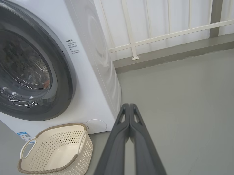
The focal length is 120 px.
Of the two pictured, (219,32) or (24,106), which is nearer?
(24,106)

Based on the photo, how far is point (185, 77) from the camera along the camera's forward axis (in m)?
0.853

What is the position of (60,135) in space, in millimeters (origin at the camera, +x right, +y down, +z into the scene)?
(-287, 246, 628)

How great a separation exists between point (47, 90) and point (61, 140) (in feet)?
0.972

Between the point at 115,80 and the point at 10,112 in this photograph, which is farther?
the point at 115,80

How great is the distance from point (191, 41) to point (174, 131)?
3.532ft

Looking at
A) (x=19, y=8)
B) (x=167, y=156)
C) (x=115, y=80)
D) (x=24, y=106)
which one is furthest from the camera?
(x=115, y=80)

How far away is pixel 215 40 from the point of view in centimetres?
107.6

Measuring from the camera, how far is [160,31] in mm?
1101

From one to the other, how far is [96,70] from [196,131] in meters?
0.495

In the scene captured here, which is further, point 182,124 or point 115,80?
point 115,80

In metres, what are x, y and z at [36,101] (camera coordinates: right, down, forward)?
(-0.345, 0.060, 0.527)

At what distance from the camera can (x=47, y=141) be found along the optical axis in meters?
0.618

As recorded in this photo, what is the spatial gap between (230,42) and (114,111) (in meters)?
1.238

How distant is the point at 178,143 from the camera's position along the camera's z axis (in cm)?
47.4

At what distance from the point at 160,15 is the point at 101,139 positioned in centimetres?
110.2

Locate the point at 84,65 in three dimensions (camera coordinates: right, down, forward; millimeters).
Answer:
(-116, -76, 432)

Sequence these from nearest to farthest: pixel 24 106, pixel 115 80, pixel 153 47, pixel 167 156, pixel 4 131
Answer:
pixel 167 156 → pixel 24 106 → pixel 115 80 → pixel 4 131 → pixel 153 47

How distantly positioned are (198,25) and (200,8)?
5.46 inches

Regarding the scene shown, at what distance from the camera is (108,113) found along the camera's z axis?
0.547m

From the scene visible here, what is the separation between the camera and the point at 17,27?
0.358 m

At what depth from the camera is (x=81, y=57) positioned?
41.6 centimetres

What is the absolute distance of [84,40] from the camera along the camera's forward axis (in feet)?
1.379
